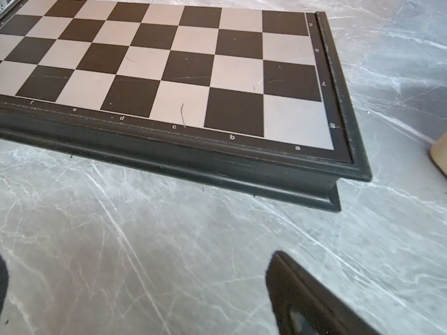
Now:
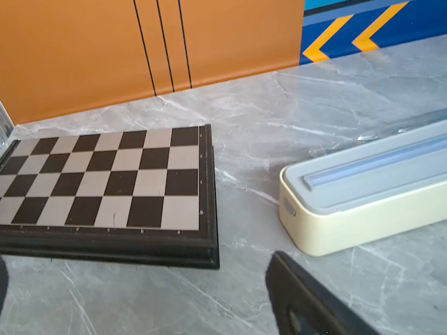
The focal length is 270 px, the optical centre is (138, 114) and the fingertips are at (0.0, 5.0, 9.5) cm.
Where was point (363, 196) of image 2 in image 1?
out of view
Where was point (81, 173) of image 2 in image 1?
[123, 46]
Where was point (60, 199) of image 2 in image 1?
[93, 75]
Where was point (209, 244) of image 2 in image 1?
[353, 172]
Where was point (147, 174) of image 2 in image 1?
[230, 61]
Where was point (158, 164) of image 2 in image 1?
[246, 51]
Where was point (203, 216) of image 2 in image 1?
[337, 131]
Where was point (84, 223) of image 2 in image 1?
[132, 112]
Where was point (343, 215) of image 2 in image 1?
out of view
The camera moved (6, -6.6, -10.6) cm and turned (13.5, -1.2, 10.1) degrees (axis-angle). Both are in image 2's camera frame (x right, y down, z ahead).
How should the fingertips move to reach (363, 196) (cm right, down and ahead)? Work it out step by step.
In image 1: out of view, so can't triangulate
Depth by eye ≈ 20.9 cm
Right of the camera ≈ 17.5 cm
Down from the camera ≈ 6.0 cm
Offset = (right, down, depth) - fingertips = (17.5, 6.0, 20.9) - (0.0, 5.0, 9.5) = (17.5, 1.0, 11.4) cm
Between the fingers? no
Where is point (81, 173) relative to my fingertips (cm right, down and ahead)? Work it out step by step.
In image 1: (123, 46)
Lens distortion: small, but non-square pixels can throw off triangulation
Depth by eye ≈ 34.3 cm
Right of the camera ≈ -7.3 cm
Down from the camera ≈ 7.0 cm
Offset = (right, down, depth) - fingertips = (-7.3, 7.0, 34.3) - (0.0, 5.0, 9.5) = (-7.3, 2.0, 24.8) cm
Between the fingers? no
